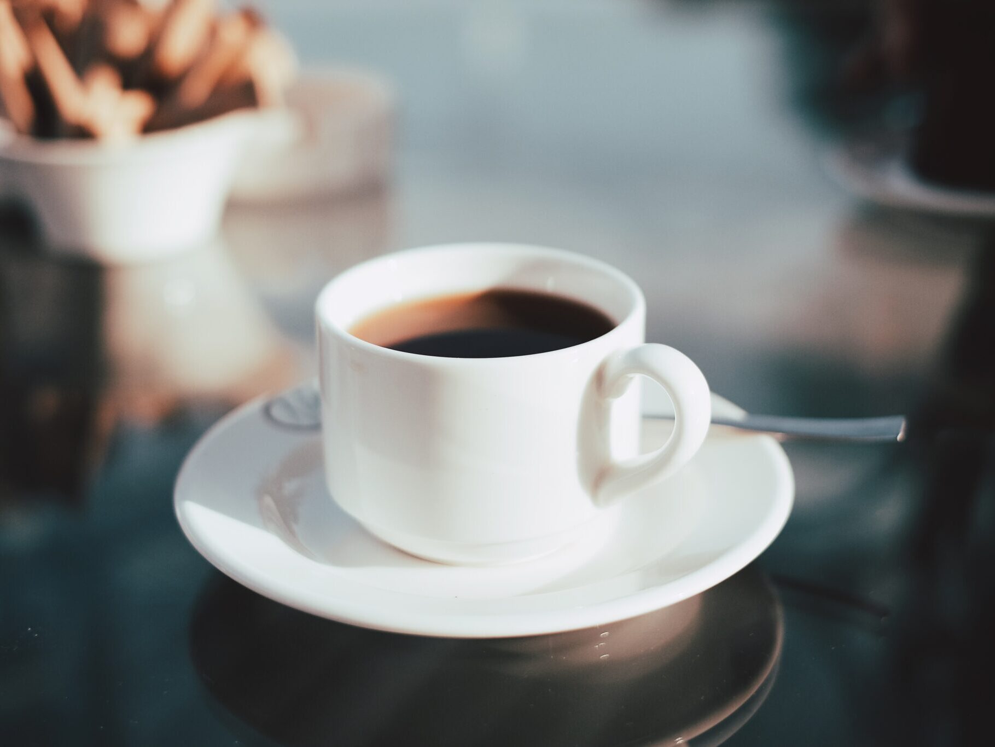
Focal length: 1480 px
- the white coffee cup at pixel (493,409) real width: 8.8 cm
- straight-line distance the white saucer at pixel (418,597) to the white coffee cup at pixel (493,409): 4.4 cm
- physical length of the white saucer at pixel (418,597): 13.5 cm
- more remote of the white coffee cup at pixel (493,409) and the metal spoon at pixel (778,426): the metal spoon
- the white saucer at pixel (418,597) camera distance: 31.9 cm
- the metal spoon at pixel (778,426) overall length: 16.4 cm
